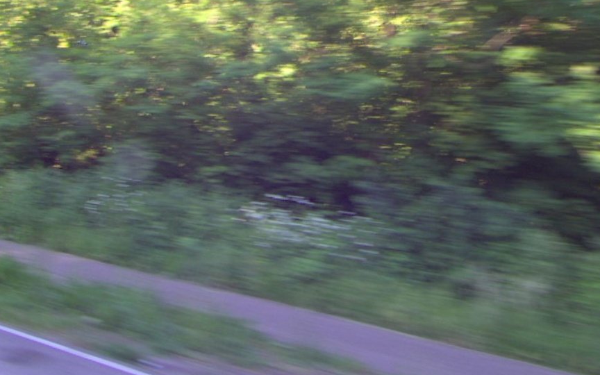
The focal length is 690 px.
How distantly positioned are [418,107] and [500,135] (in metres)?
1.89

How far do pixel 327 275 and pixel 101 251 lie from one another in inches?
141

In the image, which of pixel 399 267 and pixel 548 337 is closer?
pixel 548 337

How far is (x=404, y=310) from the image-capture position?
8.53 m

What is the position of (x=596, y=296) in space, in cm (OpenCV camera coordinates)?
(331, 118, 825)

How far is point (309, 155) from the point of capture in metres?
12.7

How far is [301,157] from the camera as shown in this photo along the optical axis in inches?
483

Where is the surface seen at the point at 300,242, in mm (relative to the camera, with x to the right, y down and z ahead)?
(-10, 758, 9874)

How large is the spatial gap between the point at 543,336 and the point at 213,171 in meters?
6.09

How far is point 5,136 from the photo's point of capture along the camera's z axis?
13425 mm

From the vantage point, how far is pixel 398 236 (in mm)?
9595

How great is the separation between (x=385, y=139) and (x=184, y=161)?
12.3 ft

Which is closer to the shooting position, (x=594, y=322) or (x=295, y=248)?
(x=594, y=322)

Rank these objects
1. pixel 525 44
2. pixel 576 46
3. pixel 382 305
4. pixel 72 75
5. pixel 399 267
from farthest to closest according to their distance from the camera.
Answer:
pixel 72 75
pixel 525 44
pixel 576 46
pixel 399 267
pixel 382 305

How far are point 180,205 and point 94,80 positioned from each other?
10.1 ft

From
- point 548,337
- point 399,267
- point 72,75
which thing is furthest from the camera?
point 72,75

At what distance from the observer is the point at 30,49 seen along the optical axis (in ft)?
46.4

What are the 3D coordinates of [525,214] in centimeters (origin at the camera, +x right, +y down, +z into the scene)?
(327, 37, 1061)

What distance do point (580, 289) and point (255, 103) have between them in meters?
6.59

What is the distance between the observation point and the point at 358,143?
12631 millimetres

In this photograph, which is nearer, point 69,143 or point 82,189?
point 82,189

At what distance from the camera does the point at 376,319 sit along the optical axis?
858 cm

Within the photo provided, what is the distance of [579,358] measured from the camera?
770 cm
